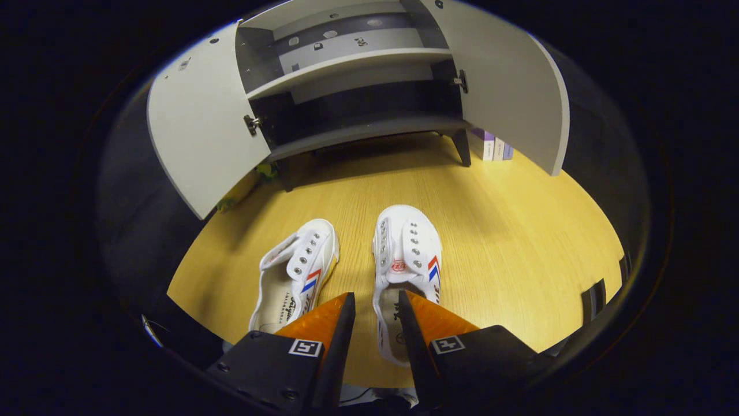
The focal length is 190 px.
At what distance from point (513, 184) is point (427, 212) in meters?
0.222

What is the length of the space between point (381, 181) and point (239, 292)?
16.00 inches

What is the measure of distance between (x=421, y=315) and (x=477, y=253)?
0.584 feet

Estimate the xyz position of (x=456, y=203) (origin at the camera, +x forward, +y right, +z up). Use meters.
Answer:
(0.313, 0.157, 0.020)

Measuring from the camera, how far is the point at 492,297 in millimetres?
175

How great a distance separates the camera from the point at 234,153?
27.4cm

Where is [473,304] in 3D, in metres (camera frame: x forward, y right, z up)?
(0.177, 0.128, -0.130)

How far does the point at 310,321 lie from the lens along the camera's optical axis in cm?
9.4

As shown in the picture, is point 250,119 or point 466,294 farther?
point 250,119

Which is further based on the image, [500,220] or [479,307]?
[500,220]

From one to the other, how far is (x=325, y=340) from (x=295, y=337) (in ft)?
0.057

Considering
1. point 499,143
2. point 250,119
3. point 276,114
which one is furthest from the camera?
point 276,114

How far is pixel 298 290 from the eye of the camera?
18.0 cm

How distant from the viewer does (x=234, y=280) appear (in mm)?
279

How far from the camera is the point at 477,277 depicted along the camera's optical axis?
20.4 cm

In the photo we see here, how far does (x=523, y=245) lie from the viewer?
21.1cm

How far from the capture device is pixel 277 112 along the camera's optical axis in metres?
0.425

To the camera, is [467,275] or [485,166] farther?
[485,166]

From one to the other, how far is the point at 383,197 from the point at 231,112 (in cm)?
39.0

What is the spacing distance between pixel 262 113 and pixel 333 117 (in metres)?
0.279

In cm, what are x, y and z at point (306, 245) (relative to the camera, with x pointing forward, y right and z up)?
(23.0, -8.4, -5.0)

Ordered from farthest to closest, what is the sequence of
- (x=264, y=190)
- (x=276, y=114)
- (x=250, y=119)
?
(x=264, y=190)
(x=276, y=114)
(x=250, y=119)

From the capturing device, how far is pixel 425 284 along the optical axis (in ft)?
0.520
